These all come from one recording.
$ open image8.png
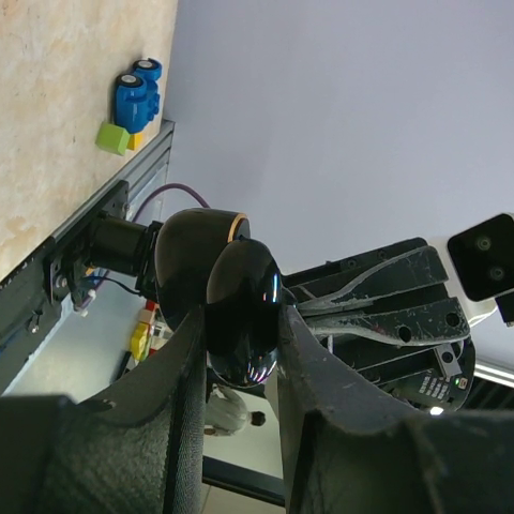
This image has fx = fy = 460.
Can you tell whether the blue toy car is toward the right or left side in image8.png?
left
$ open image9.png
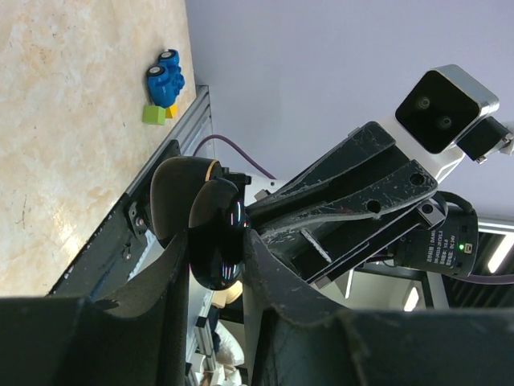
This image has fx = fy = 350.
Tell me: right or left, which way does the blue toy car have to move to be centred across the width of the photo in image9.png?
right
